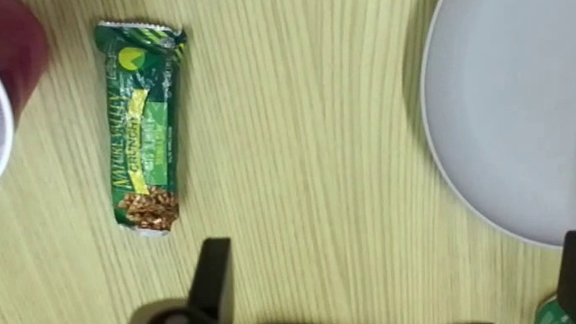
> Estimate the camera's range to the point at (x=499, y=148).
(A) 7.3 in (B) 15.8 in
(B)
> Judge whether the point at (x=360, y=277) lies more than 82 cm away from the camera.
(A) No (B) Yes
(A)
